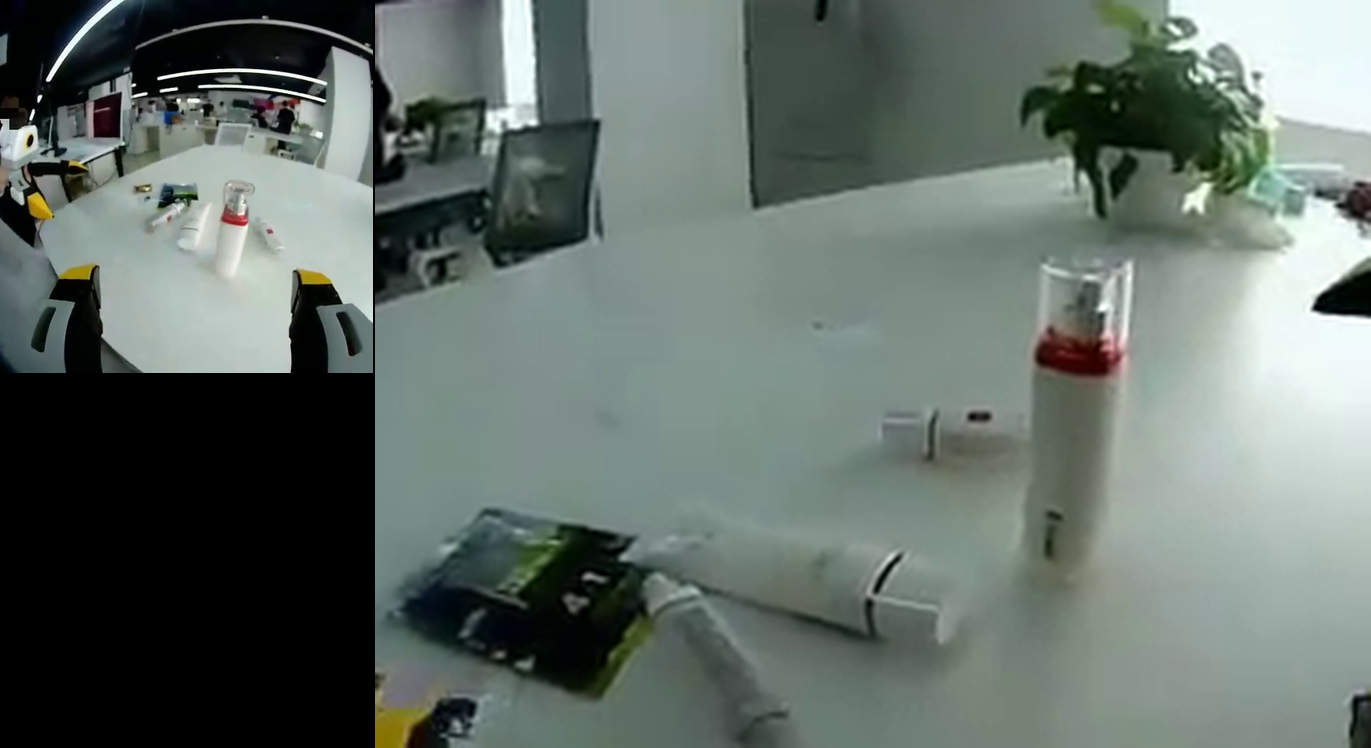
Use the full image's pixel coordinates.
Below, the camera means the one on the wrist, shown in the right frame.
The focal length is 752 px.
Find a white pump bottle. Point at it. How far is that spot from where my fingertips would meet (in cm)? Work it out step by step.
Where the fingertips would meet: at (890, 651), depth ≈ 12.4 cm
White pump bottle: at (1076, 402), depth ≈ 33.4 cm
Ahead = object depth - fingertip depth = 33.4 - 12.4 = 21.0 cm
Right of the fingertips ≈ 8.1 cm
Down from the fingertips ≈ -3.2 cm
Total distance = √(ahead² + right² + down²) = √(21.0² + 8.1² + (-3.2)²) = 22.7 cm
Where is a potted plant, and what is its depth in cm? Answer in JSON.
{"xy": [1158, 108], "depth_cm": 101.7}
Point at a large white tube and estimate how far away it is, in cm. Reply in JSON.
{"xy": [819, 570], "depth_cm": 35.0}
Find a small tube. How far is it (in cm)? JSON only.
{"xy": [951, 434], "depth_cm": 48.3}
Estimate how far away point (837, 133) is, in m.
3.693
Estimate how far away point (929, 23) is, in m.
3.120
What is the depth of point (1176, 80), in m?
1.010
